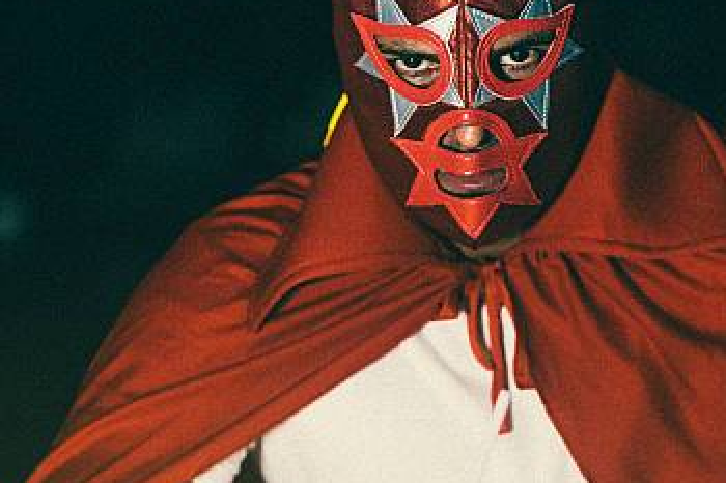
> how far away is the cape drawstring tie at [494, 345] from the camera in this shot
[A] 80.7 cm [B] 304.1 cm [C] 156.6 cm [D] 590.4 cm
[C] 156.6 cm
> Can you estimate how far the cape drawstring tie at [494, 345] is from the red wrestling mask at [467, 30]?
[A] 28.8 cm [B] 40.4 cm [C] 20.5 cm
[C] 20.5 cm
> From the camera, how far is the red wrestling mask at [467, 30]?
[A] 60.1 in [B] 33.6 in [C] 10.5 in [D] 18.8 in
[A] 60.1 in
